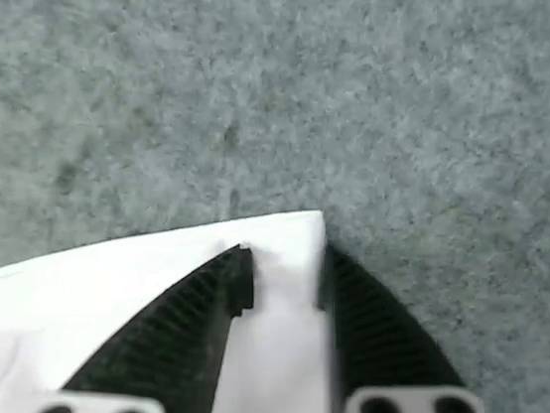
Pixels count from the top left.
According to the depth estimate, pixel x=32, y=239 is 12.9 centimeters from the camera.
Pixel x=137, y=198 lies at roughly 12.4 centimeters from the camera.
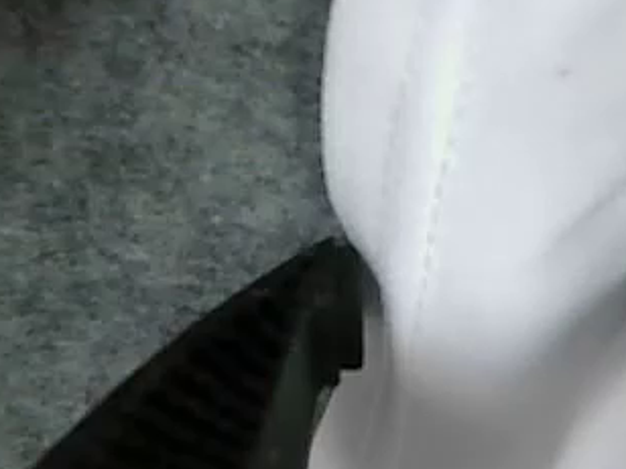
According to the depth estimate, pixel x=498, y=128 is 11.4 centimeters from the camera.
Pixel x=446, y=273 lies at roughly 12.5 centimeters from the camera.
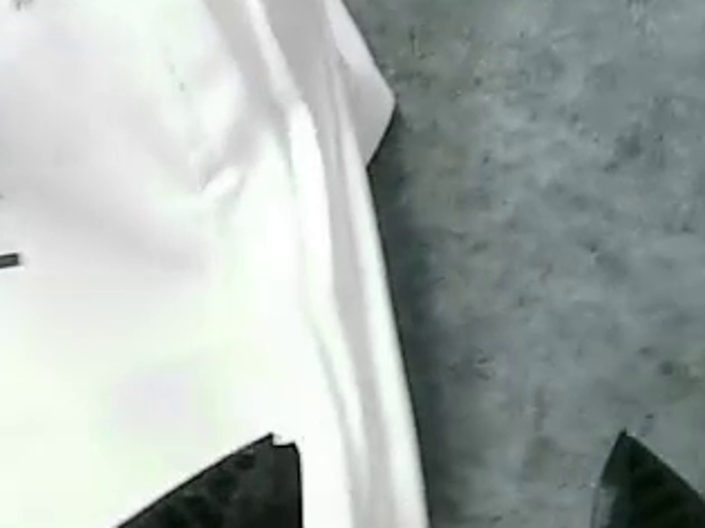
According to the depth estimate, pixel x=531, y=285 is 19.1 centimeters from the camera.
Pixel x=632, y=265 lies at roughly 18.5 centimeters from the camera.
